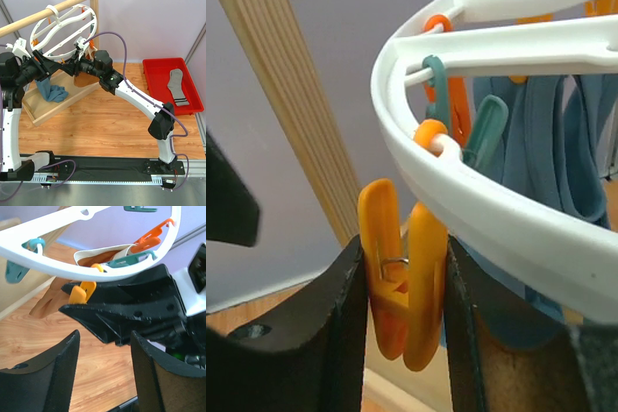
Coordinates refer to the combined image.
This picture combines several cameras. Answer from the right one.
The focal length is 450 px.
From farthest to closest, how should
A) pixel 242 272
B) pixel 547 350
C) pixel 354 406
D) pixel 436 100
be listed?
1. pixel 242 272
2. pixel 436 100
3. pixel 354 406
4. pixel 547 350

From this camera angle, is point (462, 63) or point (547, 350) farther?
point (462, 63)

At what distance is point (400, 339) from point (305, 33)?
1.417ft

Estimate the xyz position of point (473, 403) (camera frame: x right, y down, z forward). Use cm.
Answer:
(1.0, 3.2, 7.5)

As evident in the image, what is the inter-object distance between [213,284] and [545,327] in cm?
69.1

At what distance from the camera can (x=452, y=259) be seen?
0.120m

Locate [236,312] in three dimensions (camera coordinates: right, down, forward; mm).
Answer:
(-252, 152, 646)

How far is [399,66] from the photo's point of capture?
156 millimetres

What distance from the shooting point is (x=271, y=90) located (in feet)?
1.094

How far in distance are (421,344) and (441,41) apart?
0.099 m

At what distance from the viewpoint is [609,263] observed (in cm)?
8.1

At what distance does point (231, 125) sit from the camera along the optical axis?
20.70 inches

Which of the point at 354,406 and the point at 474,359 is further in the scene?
the point at 354,406

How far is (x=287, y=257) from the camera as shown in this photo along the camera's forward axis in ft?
2.258

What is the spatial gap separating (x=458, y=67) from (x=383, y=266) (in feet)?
0.236

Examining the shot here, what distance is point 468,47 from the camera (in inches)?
5.85

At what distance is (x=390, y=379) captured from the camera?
52.2 centimetres
